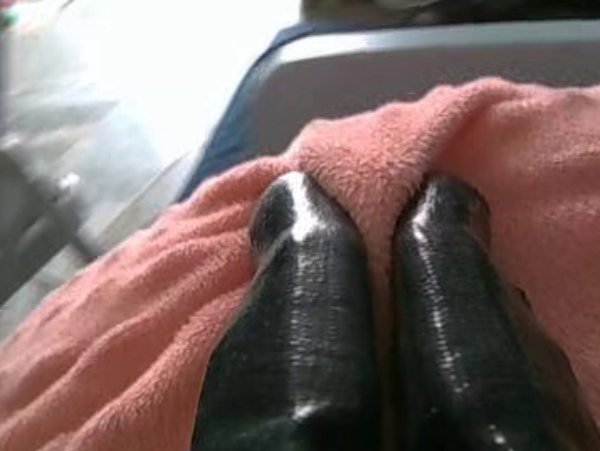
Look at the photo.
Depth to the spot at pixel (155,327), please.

0.113 m

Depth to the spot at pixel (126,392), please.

0.096 m

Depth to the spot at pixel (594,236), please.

0.102 m

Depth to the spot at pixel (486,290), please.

0.068 m

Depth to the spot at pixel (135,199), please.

1.253 m

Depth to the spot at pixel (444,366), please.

0.061 m

